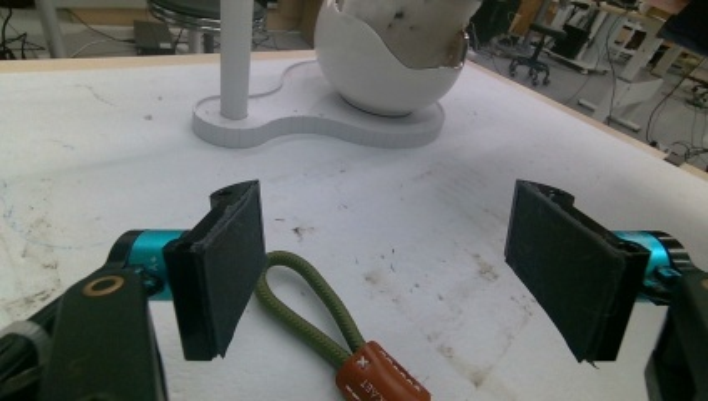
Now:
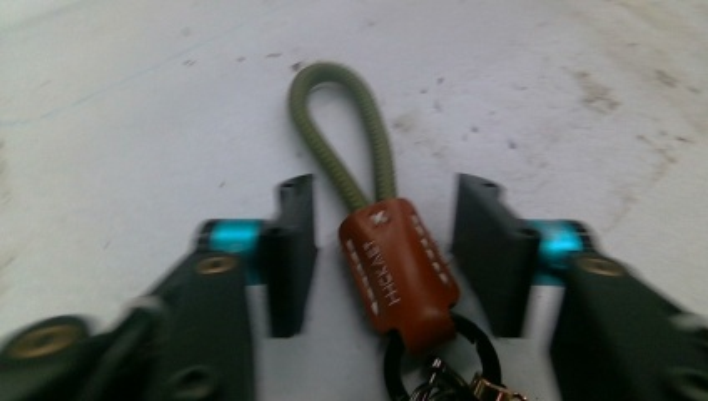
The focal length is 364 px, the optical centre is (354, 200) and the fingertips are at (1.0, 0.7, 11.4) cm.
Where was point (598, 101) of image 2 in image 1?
[487, 273]
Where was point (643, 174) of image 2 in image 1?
[516, 322]
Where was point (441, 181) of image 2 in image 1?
[399, 318]
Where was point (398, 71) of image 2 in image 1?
[365, 241]
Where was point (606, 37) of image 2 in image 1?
[487, 233]
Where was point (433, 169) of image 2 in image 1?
[393, 310]
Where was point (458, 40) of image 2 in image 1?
[402, 225]
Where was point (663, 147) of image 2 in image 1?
[525, 305]
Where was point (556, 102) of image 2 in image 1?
[463, 272]
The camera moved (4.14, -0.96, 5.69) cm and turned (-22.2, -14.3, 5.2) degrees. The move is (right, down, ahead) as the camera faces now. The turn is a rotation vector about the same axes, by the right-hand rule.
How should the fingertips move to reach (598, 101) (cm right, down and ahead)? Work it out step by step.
In image 1: (487, 273)
Lens distortion: small, but there's too little parallax to triangulate reliably
Depth ≈ 13.8 cm
Right of the camera ≈ 9.4 cm
Down from the camera ≈ -3.8 cm
Offset = (right, down, depth) − fingertips = (9.4, -3.8, 13.8) − (1.0, 0.7, 11.4) = (8.4, -4.5, 2.4) cm
Is that point where the fingertips would close? no
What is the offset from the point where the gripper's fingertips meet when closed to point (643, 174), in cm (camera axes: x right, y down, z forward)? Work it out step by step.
In image 1: (516, 322)
Lens distortion: small, but there's too little parallax to triangulate reliably
Depth ≈ 12.1 cm
Right of the camera = (x − centre x) × depth ÷ focal length = (643 − 354) × 12.1 ÷ 364 = 9.6 cm
Down from the camera = (y − centre y) × depth ÷ focal length = (174 − 200) × 12.1 ÷ 364 = -0.9 cm
Offset = (right, down, depth) − fingertips = (9.6, -0.9, 12.1) − (1.0, 0.7, 11.4) = (8.6, -1.6, 0.7) cm
Is that point where the fingertips would close? no
